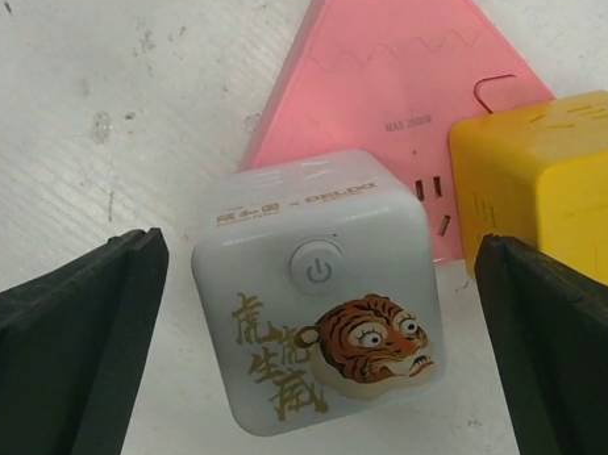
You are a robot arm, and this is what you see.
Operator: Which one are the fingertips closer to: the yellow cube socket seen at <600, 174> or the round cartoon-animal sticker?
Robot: round cartoon-animal sticker
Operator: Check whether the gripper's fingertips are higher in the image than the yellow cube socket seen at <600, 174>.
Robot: no
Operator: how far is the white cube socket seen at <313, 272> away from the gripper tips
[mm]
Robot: 18
